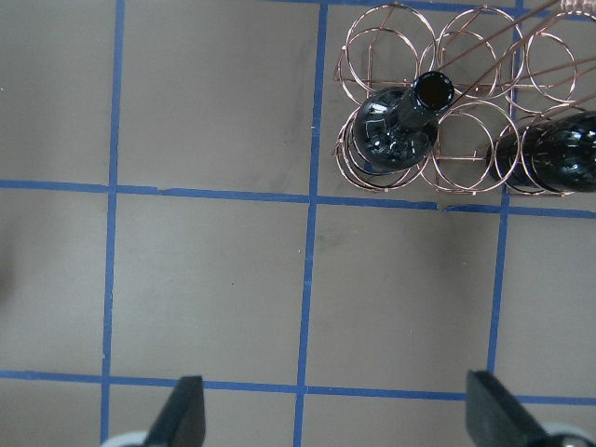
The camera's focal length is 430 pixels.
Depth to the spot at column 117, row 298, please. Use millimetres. 533
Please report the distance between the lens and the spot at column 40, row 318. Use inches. 21.0
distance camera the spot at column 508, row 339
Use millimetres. 543
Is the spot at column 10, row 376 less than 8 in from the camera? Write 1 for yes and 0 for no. 0
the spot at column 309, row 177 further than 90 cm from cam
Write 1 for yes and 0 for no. 0
